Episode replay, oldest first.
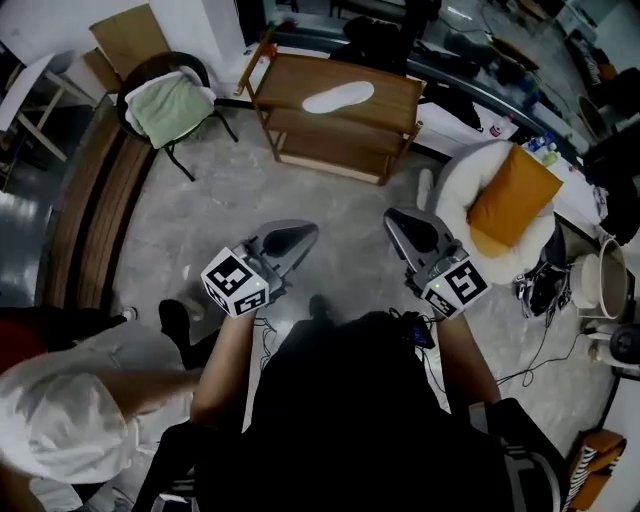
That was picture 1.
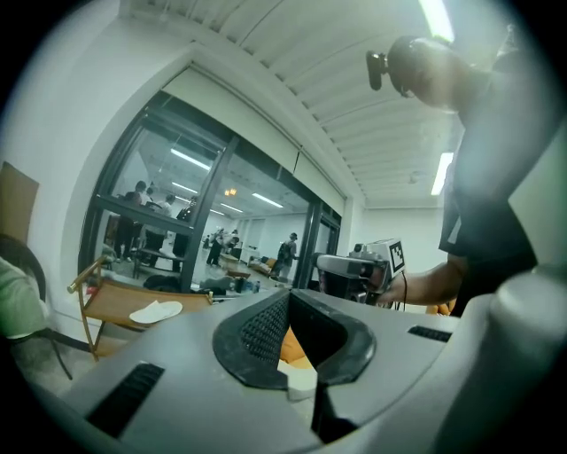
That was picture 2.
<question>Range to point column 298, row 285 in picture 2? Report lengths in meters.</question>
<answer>roughly 2.10 m</answer>
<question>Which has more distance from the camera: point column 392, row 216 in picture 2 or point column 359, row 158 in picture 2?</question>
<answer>point column 392, row 216 in picture 2</answer>
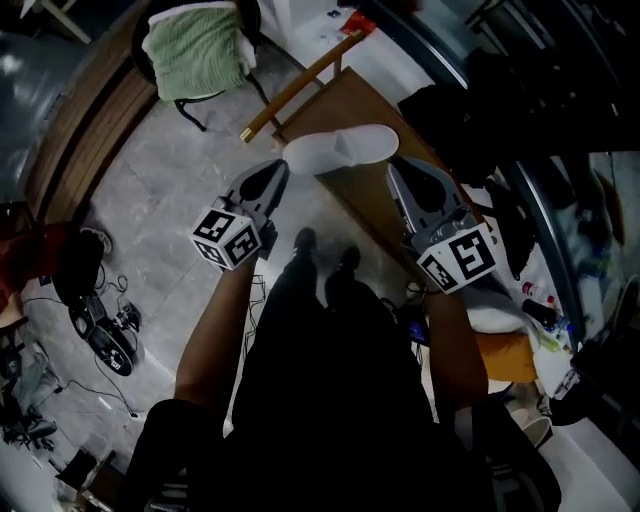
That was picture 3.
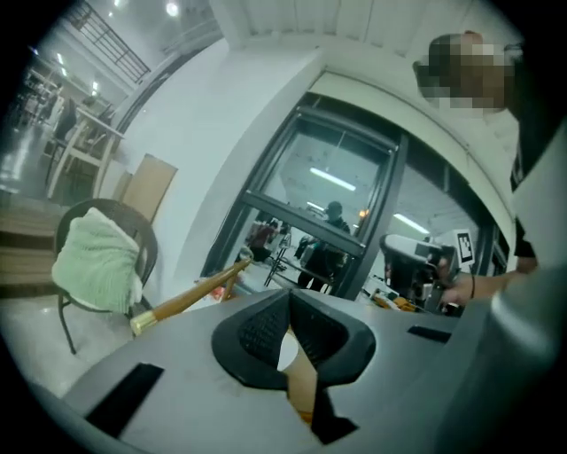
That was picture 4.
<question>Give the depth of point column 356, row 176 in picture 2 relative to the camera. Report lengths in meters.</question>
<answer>roughly 2.58 m</answer>
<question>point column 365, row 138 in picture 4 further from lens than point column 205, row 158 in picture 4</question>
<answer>yes</answer>
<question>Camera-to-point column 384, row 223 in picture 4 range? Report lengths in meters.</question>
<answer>roughly 0.72 m</answer>
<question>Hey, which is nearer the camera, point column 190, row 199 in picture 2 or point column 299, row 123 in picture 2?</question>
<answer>point column 190, row 199 in picture 2</answer>
